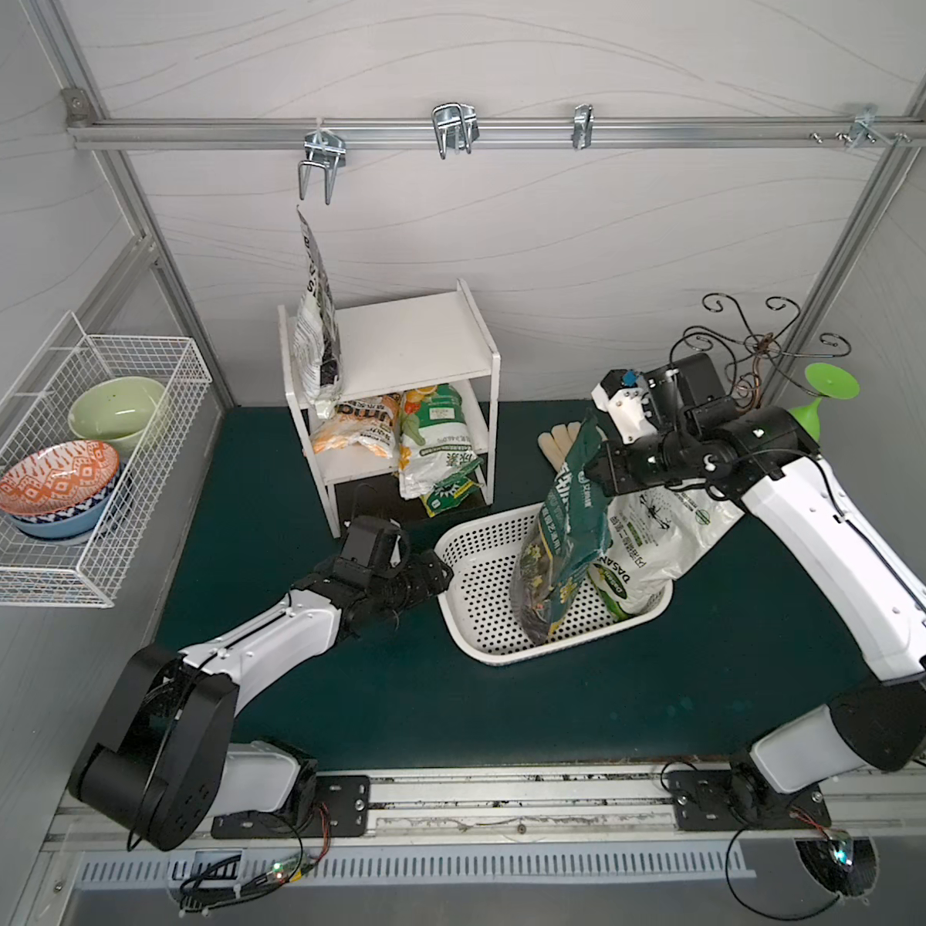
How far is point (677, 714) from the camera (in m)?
0.83
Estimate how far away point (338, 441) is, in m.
0.83
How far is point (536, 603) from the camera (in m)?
0.78
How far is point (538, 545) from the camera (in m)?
0.82
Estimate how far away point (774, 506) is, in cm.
48.7
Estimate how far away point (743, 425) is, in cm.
51.4
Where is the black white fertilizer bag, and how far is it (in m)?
(317, 362), 0.688 m
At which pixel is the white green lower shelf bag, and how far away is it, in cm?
(436, 444), 88.9 cm
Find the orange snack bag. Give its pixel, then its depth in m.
(373, 424), 0.861 m
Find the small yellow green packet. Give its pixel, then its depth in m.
(441, 498), 1.025 m
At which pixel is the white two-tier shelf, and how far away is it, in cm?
(418, 343), 88.8 cm
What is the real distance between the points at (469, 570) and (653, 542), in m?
0.31
